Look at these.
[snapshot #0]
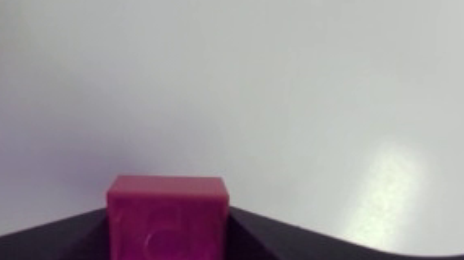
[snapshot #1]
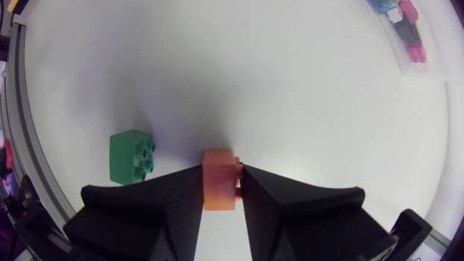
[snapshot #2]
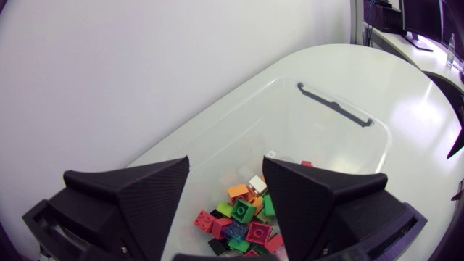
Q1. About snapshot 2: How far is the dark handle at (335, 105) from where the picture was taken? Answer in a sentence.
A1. The camera sees the dark handle at (335, 105) at a depth of 18.0 centimetres.

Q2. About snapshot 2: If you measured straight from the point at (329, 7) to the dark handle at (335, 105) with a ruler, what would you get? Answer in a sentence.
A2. From the point at (329, 7) to the dark handle at (335, 105) it is 97.4 centimetres.

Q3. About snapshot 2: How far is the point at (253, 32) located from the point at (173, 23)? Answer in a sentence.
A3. The direct distance between the point at (253, 32) and the point at (173, 23) works out to 27.8 centimetres.

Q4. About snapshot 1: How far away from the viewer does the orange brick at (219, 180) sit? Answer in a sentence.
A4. The camera is separated from the orange brick at (219, 180) by 9.2 centimetres.

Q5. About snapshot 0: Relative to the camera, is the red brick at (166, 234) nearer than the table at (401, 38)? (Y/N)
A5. Y

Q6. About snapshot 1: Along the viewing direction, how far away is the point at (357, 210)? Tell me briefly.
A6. The point at (357, 210) is at a depth of 4.0 centimetres.

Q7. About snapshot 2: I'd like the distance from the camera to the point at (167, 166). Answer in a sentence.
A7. The point at (167, 166) appears at a camera distance of 7.4 centimetres.

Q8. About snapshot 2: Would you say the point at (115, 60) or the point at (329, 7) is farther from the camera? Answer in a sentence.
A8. Out of the point at (115, 60) and the point at (329, 7), the one further from the camera is the point at (329, 7).

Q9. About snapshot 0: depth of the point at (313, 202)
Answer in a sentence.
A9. The distance from the camera to the point at (313, 202) is 16.4 centimetres.

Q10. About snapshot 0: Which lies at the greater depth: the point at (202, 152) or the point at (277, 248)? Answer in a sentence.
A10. In terms of distance to the camera, between the point at (202, 152) and the point at (277, 248) the larger belongs to the point at (202, 152).

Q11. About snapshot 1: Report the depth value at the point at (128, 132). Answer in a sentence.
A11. Measured from the camera, the point at (128, 132) is 10.5 centimetres away.

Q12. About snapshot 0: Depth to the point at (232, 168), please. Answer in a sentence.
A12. The distance between the lens and the point at (232, 168) is 16.1 centimetres.

